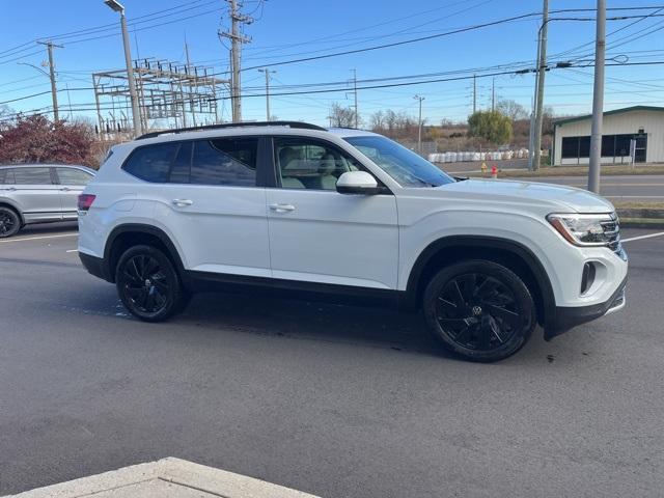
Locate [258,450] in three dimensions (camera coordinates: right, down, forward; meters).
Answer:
(-0.42, 1.16, 3.26)

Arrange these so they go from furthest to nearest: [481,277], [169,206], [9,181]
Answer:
[9,181], [169,206], [481,277]

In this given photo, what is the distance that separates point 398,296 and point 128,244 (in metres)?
2.99

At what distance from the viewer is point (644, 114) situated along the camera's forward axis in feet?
143

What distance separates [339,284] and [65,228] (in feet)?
40.3

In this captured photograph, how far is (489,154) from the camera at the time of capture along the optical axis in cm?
6631

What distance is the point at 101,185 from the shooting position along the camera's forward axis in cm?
588

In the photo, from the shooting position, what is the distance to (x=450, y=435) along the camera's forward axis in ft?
11.1

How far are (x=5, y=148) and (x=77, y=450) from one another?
92.7 feet

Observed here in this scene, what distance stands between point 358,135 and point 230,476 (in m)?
3.27

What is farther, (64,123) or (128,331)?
(64,123)

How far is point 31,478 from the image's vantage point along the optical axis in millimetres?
3029

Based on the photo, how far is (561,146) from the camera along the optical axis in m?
46.6

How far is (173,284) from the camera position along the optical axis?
18.4ft

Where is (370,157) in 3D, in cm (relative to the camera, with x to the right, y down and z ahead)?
(33, -78, 481)

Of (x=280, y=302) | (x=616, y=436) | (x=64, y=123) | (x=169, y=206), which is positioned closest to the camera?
(x=616, y=436)

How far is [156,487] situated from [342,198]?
2593 mm

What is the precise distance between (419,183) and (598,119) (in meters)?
9.80

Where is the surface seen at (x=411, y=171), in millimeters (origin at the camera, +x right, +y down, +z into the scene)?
(692, -674, 4957)

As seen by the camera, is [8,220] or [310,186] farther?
[8,220]

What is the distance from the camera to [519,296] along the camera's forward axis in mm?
4227

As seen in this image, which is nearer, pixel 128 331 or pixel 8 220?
pixel 128 331

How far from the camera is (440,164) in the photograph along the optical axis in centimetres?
5903
